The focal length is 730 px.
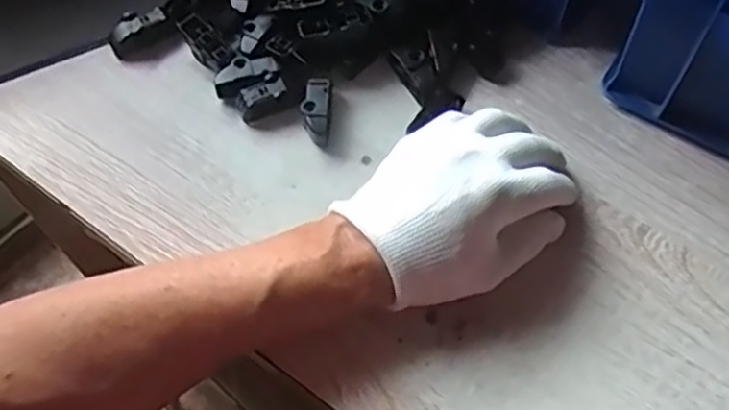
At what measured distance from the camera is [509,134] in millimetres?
420

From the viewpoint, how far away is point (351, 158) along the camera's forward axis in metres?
0.474

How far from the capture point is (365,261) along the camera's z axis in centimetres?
38.6

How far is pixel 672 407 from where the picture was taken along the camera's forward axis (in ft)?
1.274

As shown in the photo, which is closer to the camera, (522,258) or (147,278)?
(147,278)

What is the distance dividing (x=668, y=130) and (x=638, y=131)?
0.063 ft

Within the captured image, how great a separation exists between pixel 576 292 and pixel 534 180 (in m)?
0.077

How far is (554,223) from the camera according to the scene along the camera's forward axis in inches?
16.71

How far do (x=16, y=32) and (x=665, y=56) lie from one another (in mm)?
471

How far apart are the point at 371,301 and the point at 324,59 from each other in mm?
183

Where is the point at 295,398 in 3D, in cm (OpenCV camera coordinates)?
(-11.0, 31.1, 114.7)

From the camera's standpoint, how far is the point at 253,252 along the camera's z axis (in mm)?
386

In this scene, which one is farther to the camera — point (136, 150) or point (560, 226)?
point (136, 150)

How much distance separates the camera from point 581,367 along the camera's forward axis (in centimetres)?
40.1

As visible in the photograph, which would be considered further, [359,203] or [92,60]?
[92,60]

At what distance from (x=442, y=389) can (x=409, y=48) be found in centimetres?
22.7

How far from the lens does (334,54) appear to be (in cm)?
49.1

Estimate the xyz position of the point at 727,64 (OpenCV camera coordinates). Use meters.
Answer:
(0.204, -0.078, 0.410)

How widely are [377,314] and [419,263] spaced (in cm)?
4.3

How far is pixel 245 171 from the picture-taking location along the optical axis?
46.9 cm

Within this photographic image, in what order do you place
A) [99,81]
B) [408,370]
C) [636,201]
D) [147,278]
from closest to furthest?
[147,278]
[408,370]
[636,201]
[99,81]

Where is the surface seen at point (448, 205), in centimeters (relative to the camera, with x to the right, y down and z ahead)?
(4.5, 0.1, 38.5)

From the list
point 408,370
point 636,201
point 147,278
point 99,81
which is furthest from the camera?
point 99,81
